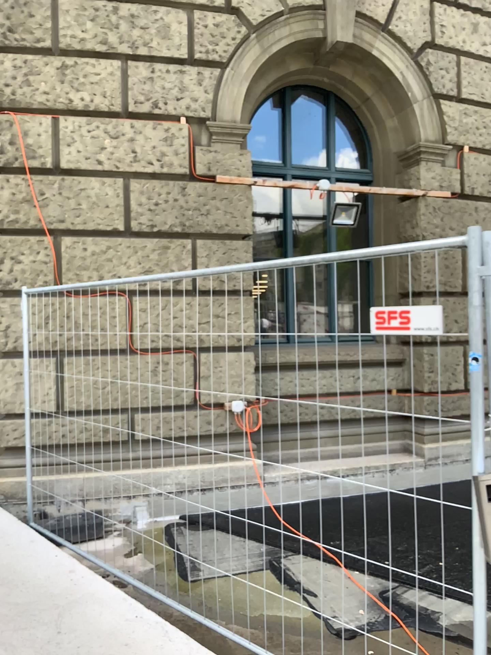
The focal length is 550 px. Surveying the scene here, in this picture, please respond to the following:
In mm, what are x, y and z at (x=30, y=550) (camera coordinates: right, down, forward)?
(-1379, 1434, 3506)

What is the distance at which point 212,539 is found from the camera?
413 cm

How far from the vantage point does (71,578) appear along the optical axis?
10.4 ft

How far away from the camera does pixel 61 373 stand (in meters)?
4.63

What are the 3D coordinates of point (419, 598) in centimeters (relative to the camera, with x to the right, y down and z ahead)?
(97, 153, 307)

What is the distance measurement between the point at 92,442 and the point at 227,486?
4.04 ft

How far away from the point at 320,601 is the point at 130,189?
138 inches

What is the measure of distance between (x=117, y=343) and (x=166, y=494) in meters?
1.37

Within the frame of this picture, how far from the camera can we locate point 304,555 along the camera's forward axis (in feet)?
12.7

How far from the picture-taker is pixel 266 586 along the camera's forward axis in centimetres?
345

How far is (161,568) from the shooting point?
12.4ft

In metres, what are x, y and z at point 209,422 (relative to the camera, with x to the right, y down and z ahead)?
(-0.33, 0.86, 4.88)

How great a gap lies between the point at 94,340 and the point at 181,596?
2188 mm

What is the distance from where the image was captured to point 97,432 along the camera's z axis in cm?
471

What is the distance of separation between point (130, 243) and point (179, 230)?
1.44 feet

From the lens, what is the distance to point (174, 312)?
4.73 metres

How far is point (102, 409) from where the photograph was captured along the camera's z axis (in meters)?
4.72

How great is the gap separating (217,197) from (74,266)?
1.38 meters
